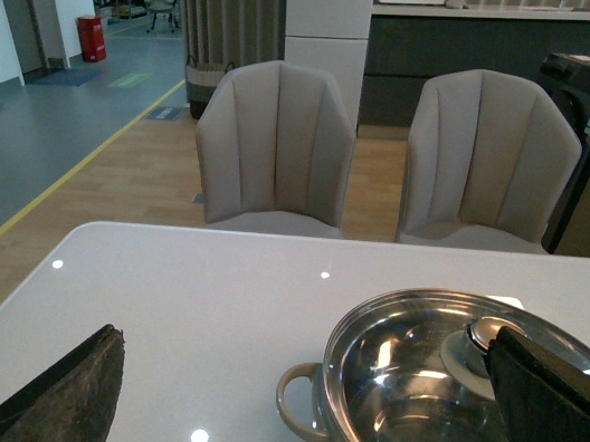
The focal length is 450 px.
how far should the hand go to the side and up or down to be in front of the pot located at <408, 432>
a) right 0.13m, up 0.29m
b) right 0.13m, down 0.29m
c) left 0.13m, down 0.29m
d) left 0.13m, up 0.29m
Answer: b) right 0.13m, down 0.29m
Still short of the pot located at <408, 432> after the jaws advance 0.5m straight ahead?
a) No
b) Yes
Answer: a) No
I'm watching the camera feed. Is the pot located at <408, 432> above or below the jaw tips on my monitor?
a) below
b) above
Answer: a) below
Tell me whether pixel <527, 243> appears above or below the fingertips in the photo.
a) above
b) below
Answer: a) above
